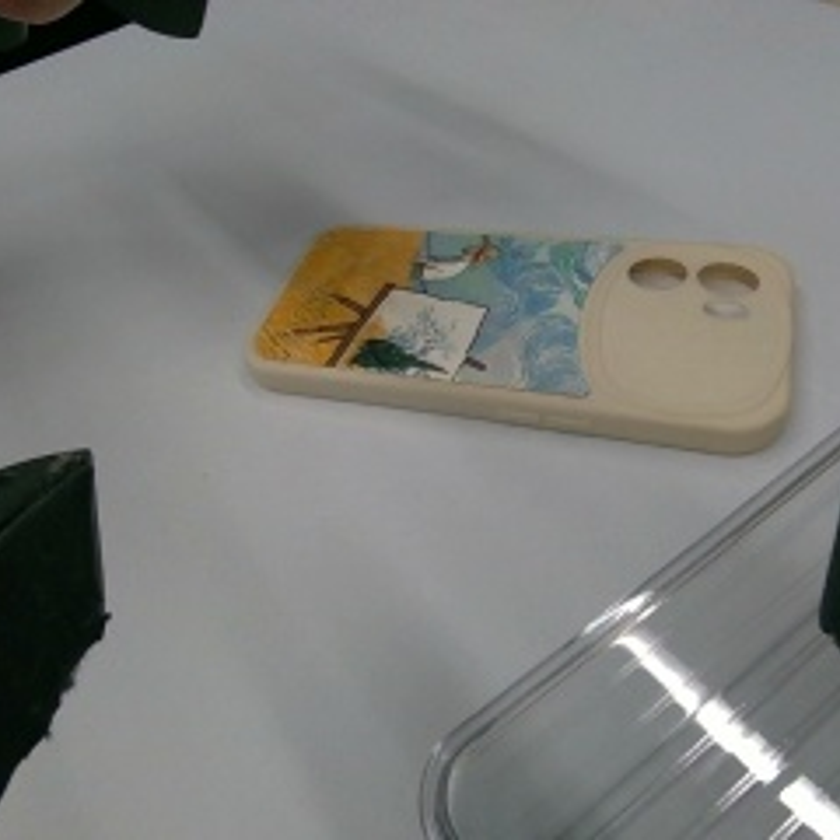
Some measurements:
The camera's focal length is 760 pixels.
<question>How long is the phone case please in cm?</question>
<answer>That's around 16 cm.</answer>
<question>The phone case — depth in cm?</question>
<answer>23 cm or so.</answer>
